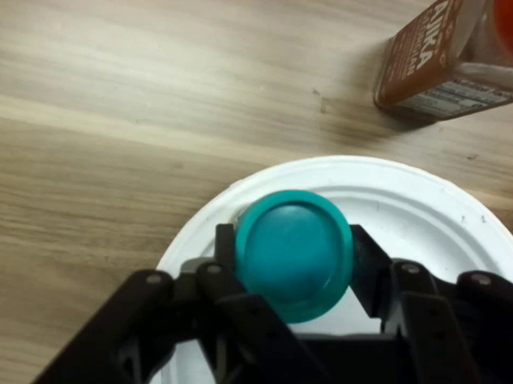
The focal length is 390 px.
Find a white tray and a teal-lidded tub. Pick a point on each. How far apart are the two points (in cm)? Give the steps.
White tray: at (441, 230), depth ≈ 20.3 cm
Teal-lidded tub: at (294, 274), depth ≈ 15.5 cm
Offset in the image plane ≈ 8.6 cm
Depth offset = 20.3 − 15.5 = 4.8 cm
Distance = √(offset in the image plane² + depth offset²) = √(8.6² + 4.8²) = 9.8 cm
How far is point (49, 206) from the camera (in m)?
0.222
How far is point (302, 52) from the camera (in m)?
0.220
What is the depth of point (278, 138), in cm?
22.1
